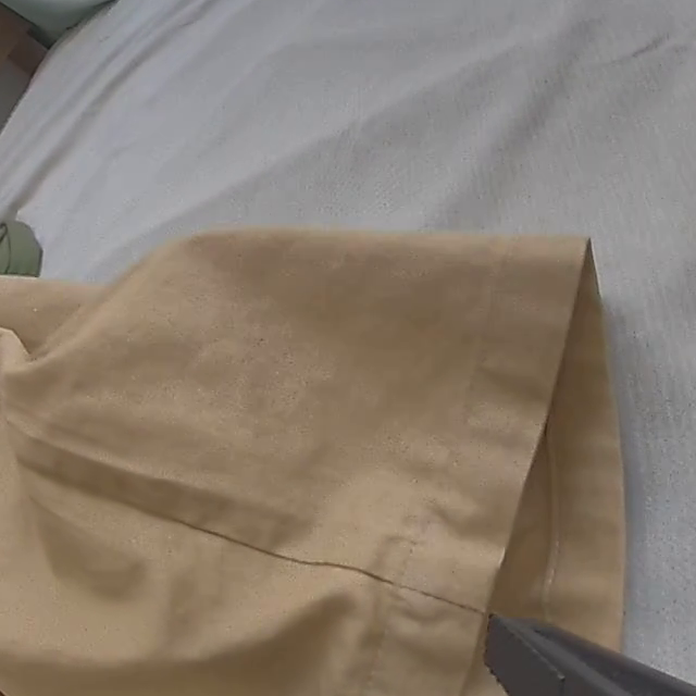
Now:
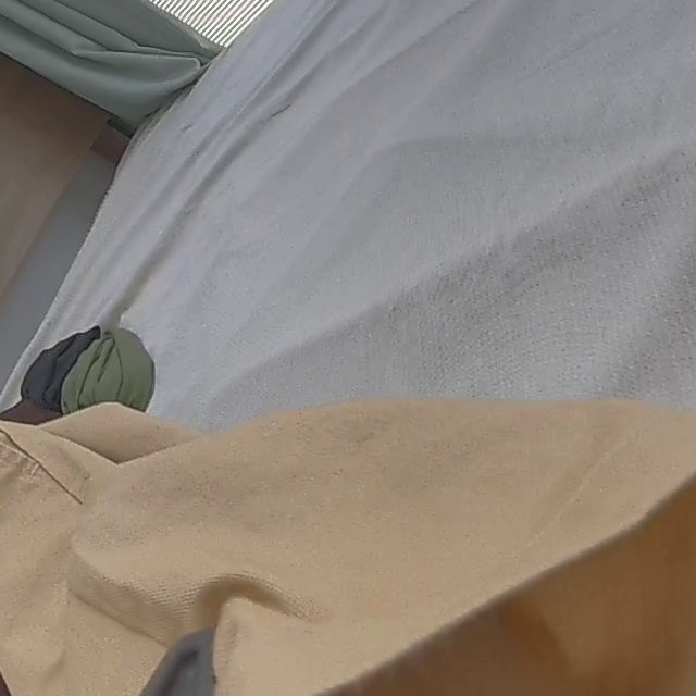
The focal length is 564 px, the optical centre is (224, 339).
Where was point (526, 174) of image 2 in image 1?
[387, 69]
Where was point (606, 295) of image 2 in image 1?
[434, 162]
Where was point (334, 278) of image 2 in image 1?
[209, 162]
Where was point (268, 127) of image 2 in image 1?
[177, 37]
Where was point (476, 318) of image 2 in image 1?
[322, 187]
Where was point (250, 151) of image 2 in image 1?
[157, 58]
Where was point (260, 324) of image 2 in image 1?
[140, 206]
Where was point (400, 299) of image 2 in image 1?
[261, 175]
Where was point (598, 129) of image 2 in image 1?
[456, 32]
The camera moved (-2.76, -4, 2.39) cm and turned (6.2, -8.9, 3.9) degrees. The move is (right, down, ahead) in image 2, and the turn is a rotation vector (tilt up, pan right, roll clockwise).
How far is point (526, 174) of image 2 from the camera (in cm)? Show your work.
In image 1: (387, 69)
Lens distortion: too large to triangulate
Depth ~ 25.2 cm
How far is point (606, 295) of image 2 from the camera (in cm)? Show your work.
In image 1: (434, 162)
Lens distortion: too large to triangulate
Depth ~ 18.8 cm
